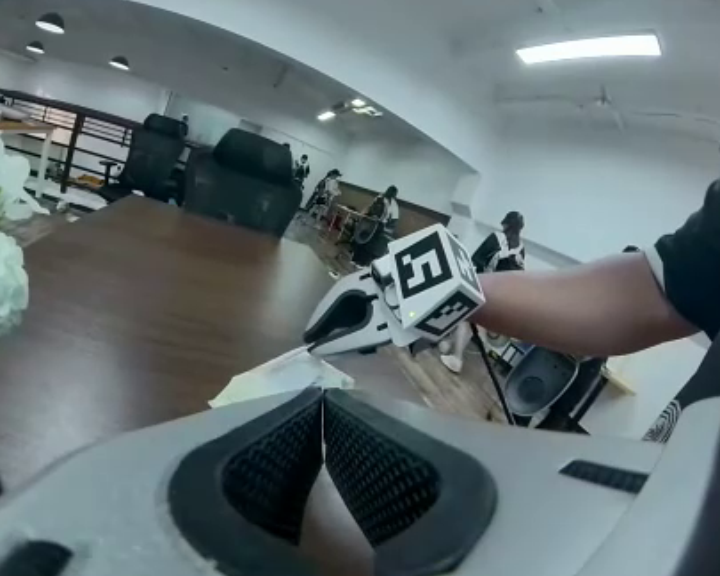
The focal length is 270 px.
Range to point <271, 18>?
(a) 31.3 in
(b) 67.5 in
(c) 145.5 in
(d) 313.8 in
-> b
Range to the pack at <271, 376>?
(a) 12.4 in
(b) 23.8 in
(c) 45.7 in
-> a
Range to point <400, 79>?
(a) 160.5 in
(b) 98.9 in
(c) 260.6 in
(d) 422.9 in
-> b
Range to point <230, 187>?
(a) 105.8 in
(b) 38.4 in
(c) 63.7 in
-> b
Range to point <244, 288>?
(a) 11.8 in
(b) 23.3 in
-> b
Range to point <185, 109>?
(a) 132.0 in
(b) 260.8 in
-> a
